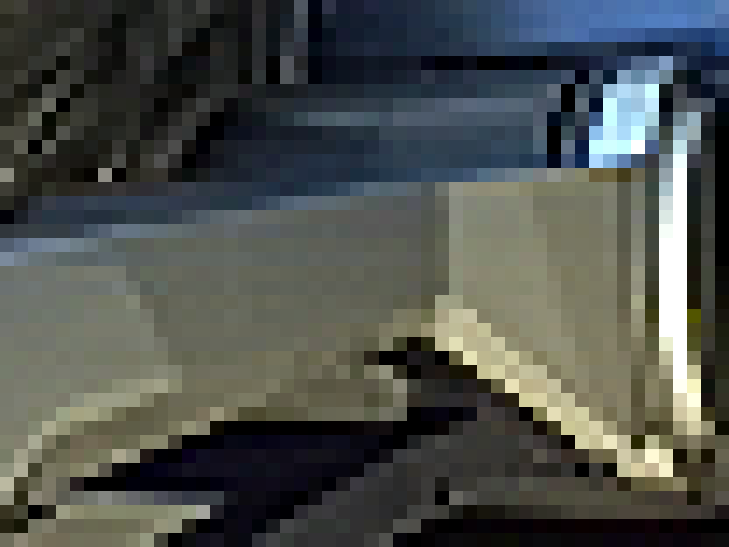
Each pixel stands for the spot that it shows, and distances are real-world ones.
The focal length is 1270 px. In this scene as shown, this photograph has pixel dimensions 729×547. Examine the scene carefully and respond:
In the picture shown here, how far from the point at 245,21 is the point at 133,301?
308 millimetres

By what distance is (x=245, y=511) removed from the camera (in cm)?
25.0

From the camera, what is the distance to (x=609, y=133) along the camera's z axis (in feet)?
1.094

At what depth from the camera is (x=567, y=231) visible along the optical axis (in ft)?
0.996

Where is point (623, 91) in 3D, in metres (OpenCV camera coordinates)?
(0.071, -0.050, 0.341)

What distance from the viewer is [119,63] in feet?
1.161

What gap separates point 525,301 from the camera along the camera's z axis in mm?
290

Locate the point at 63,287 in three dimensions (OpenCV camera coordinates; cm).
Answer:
(-3.9, 0.1, 17.7)

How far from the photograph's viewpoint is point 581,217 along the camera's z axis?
0.309 meters

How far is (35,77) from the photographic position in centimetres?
33.5

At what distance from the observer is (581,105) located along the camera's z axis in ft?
1.115

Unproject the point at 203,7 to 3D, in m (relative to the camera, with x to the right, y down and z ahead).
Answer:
(-0.049, -0.083, 0.397)

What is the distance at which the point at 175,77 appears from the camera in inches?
14.74
